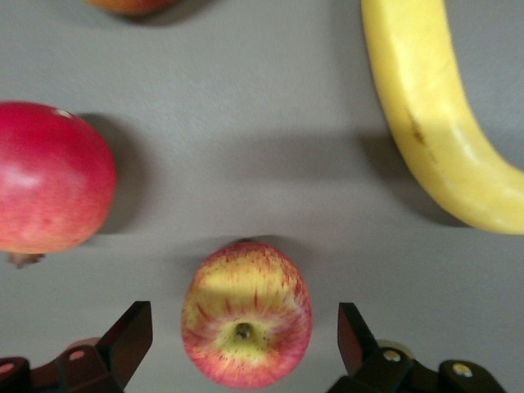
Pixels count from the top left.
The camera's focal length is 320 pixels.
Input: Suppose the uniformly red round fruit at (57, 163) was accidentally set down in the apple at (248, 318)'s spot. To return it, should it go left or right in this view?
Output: left
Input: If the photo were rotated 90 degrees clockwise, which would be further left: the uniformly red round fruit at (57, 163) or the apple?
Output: the apple
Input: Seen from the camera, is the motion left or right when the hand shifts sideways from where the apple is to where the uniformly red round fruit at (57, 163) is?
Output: left
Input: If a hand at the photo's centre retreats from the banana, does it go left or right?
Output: left
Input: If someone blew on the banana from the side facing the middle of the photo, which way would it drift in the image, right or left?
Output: right
